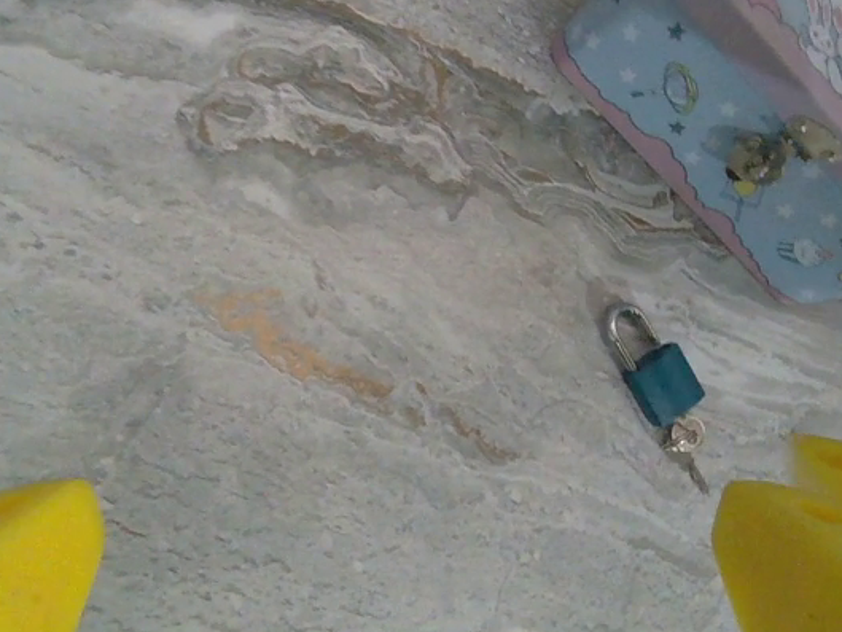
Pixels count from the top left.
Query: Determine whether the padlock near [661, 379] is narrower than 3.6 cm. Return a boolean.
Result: true
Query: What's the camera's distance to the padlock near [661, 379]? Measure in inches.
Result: about 9.5 in
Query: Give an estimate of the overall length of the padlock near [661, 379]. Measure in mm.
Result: about 49 mm
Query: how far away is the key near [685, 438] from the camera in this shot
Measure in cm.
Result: about 25.4 cm
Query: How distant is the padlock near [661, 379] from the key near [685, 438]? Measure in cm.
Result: about 3.2 cm
